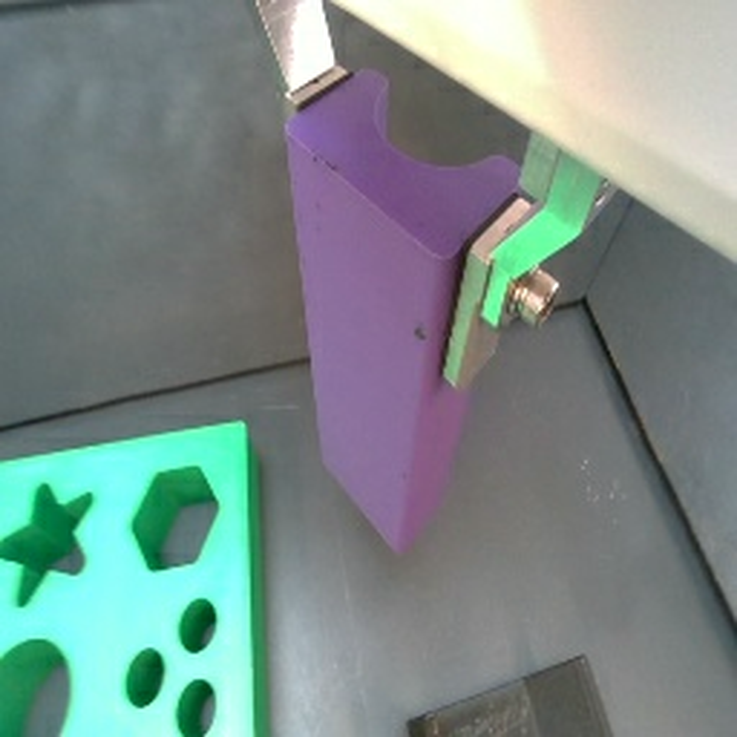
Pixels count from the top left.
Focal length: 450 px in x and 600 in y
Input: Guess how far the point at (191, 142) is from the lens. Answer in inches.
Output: 12.8 in.
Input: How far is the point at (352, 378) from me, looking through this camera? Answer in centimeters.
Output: 17.1 cm.
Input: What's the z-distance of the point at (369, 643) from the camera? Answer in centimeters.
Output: 29.4 cm.
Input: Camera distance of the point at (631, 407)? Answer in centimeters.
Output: 37.0 cm.
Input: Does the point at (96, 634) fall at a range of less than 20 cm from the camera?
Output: Nope.
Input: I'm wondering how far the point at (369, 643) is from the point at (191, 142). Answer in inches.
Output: 11.4 in.
